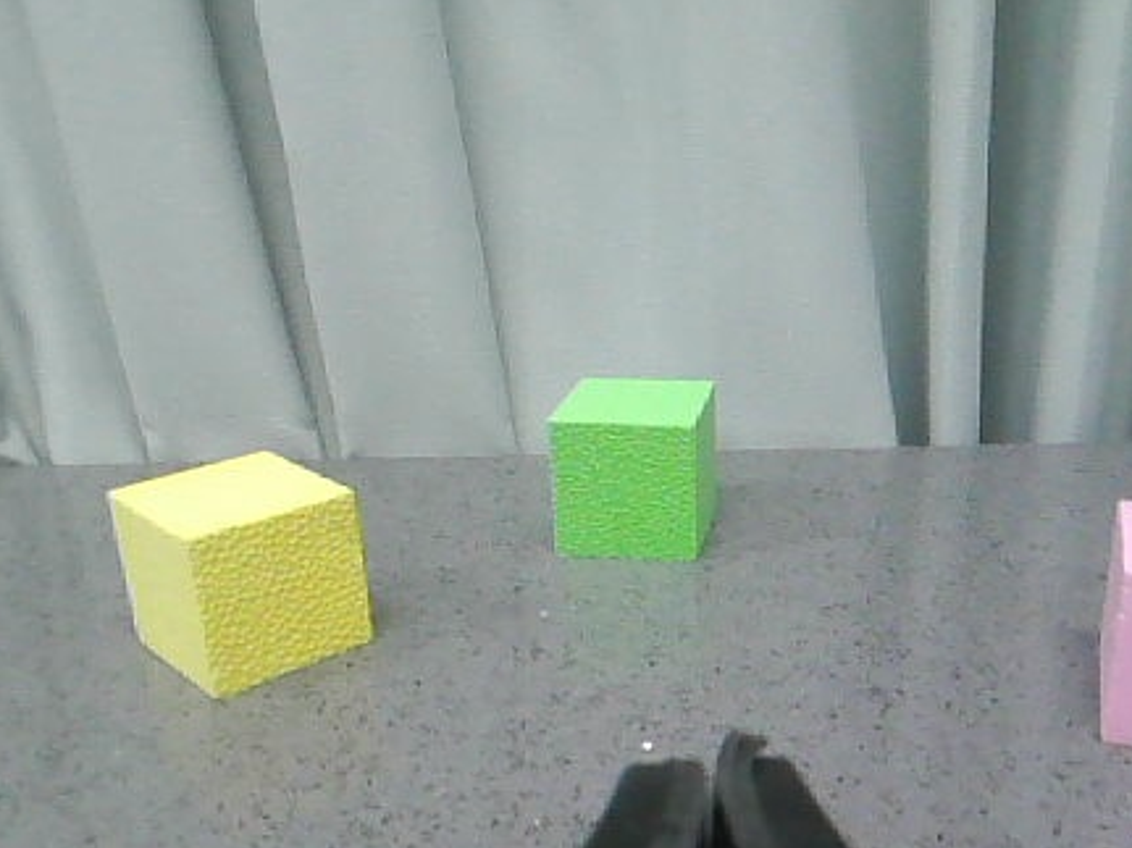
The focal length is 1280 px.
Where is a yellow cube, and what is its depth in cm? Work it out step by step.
Position in the image: (245, 568)
Edges: (128, 601), (363, 545)
Apparent span = √((363 − 128)² + (601 − 545)²) = 242 px
Real span ≈ 8.8 cm
Distance from the camera = focal length × real span / apparent span = 1280 × 8.8 / 242 = 46.5 cm
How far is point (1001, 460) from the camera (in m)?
0.642
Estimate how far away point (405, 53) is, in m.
0.586
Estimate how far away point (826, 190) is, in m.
0.615
